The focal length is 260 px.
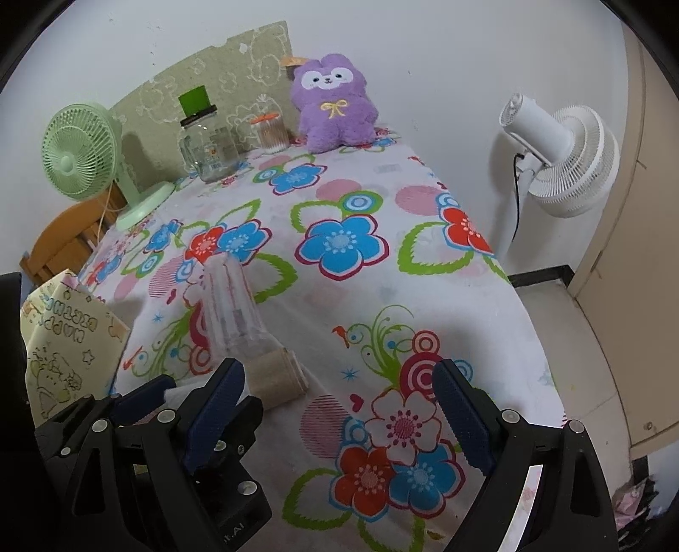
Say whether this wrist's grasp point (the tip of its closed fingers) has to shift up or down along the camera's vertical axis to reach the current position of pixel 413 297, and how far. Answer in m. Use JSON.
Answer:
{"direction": "up", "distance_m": 0.032}

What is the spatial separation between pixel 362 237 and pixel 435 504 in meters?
0.21

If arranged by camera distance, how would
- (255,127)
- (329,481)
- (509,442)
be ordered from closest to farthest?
(509,442)
(329,481)
(255,127)

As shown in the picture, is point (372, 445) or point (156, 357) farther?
point (156, 357)

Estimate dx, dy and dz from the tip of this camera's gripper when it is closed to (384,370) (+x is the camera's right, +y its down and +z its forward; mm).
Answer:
(27, 10, 18)

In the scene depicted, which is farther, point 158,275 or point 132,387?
point 158,275

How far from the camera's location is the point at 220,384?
0.295ft

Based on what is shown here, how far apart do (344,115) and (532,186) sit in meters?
0.43

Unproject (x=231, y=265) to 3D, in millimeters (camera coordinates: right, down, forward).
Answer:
(-98, -24, 229)

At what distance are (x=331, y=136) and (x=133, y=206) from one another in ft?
1.50

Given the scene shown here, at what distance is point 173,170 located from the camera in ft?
1.69

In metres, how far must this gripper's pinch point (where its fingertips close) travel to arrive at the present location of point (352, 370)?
0.03

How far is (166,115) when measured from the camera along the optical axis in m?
0.41

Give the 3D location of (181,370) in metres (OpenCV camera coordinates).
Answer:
(-0.120, 0.061, 0.170)

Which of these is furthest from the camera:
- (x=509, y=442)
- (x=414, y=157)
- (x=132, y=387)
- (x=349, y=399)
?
(x=414, y=157)

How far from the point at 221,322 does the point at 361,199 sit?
0.19 metres

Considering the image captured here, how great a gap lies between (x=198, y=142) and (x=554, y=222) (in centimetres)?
111.7

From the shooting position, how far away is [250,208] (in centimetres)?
30.8

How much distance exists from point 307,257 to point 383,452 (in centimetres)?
16.2

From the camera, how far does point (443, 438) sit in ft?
0.37

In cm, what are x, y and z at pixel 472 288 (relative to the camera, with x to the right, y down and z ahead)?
(9.8, -0.2, 17.1)

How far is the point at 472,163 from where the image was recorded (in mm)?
557

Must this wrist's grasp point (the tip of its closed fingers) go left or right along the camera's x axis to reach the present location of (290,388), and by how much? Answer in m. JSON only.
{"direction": "left", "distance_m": 0.028}

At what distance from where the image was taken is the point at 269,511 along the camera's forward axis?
2.71 inches

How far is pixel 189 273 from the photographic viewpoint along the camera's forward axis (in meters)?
0.25

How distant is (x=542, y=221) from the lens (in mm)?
703

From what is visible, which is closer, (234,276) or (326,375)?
(326,375)
